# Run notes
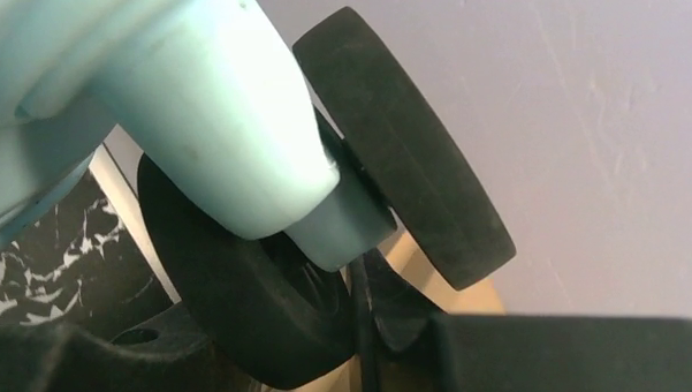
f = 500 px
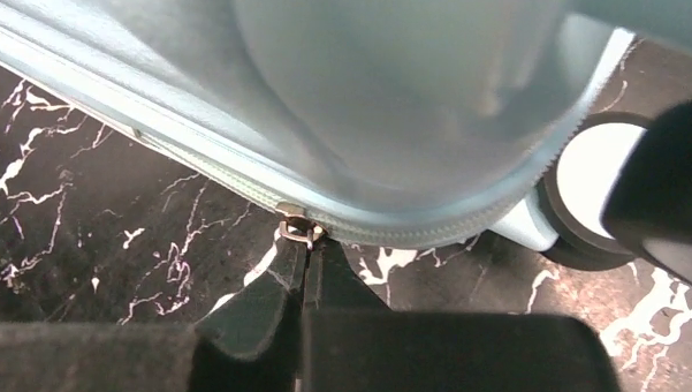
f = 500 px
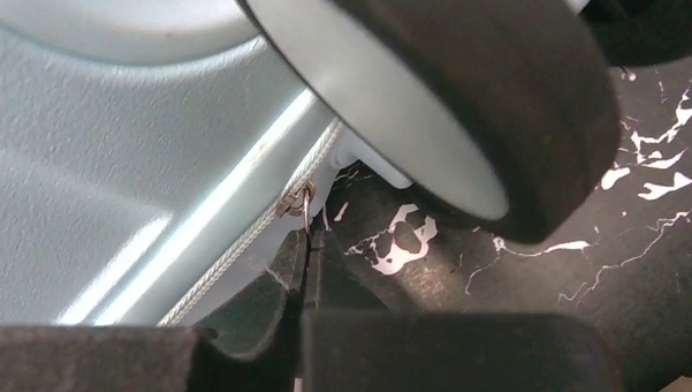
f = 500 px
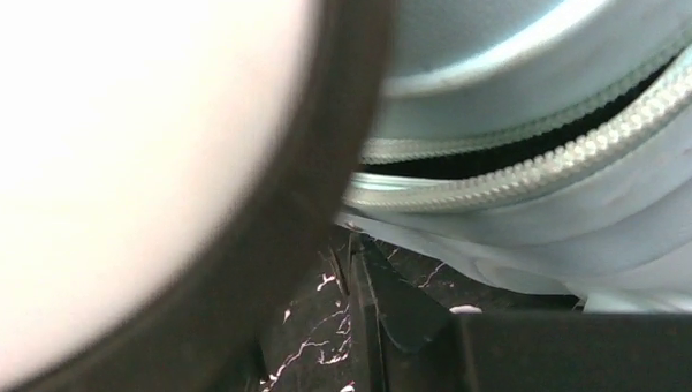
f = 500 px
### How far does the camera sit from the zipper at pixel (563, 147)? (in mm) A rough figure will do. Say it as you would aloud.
seventy-eight millimetres

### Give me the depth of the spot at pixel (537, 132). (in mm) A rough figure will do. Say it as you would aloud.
eighty-one millimetres

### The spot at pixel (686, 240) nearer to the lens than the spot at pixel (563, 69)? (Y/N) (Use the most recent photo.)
N

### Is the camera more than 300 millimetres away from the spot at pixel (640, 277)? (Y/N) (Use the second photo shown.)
N

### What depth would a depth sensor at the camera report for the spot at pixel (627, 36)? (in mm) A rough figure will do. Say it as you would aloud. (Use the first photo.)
one hundred ninety-six millimetres

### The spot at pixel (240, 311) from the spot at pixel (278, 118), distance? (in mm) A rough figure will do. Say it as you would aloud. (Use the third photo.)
fifty-nine millimetres

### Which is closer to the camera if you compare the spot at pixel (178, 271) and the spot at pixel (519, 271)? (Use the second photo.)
the spot at pixel (519, 271)

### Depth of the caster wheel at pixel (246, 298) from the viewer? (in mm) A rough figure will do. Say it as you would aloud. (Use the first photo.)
seventy-six millimetres

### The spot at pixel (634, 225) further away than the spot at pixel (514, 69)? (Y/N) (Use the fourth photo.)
Y

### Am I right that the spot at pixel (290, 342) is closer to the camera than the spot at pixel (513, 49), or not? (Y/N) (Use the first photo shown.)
Y

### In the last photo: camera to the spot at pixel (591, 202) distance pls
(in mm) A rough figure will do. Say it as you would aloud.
eighty-four millimetres

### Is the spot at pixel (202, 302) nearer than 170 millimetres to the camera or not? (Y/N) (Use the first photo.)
Y

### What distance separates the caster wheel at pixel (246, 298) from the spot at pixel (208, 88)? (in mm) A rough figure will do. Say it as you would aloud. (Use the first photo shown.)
thirty-three millimetres

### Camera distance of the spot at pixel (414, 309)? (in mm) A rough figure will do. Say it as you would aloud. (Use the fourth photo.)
eighty-six millimetres

